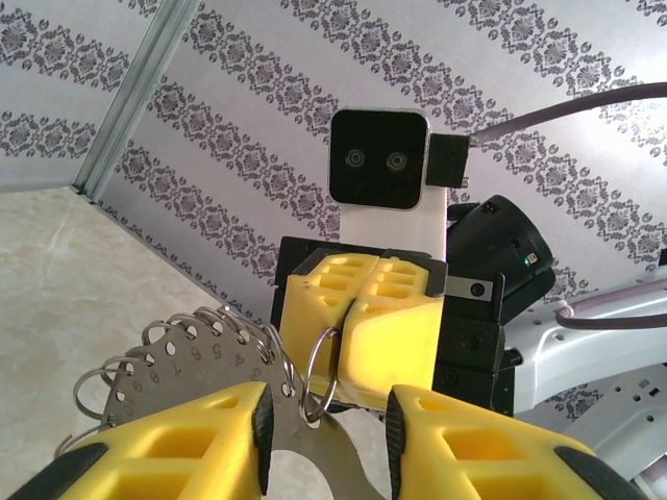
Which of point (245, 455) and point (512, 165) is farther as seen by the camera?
point (512, 165)

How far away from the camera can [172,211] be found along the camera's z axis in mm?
761

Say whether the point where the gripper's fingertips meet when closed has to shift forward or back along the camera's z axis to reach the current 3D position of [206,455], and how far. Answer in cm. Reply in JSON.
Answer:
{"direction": "back", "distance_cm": 3.2}

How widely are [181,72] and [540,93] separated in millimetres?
584

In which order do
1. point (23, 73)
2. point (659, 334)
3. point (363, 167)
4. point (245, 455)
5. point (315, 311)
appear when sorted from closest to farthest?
point (245, 455) → point (315, 311) → point (363, 167) → point (659, 334) → point (23, 73)

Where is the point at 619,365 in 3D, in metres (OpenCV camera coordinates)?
(0.215, 0.082, 0.297)

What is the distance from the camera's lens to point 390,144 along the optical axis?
174mm

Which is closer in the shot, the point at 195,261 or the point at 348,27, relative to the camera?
the point at 348,27

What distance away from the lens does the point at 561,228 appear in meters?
0.648

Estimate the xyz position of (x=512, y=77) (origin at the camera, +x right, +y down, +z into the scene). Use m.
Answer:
(0.281, -0.266, 0.615)

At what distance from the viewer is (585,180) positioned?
0.629 m

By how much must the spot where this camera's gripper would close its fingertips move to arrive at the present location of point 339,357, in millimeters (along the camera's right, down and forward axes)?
(2, -7, 12)

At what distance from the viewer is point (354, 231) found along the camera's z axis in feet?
0.634

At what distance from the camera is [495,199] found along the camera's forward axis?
0.833ft

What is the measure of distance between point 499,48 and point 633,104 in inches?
8.31

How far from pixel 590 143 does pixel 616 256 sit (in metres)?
0.185

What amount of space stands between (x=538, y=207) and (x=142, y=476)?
0.700m

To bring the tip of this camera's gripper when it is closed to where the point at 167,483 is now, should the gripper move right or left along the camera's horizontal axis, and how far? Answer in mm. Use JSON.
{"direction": "left", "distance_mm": 24}

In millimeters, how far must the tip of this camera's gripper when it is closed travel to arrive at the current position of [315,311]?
28

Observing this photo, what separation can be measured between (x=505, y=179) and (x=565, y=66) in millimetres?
181

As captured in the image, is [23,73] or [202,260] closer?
[23,73]

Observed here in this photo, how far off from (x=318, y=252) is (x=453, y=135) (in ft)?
0.248

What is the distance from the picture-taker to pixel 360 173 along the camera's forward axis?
0.180 meters

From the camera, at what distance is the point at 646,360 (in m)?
0.297

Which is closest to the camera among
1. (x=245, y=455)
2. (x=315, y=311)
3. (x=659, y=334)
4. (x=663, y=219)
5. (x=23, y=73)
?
(x=245, y=455)

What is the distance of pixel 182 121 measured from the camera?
72.1cm

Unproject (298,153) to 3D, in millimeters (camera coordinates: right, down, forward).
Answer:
(-47, -169, 697)
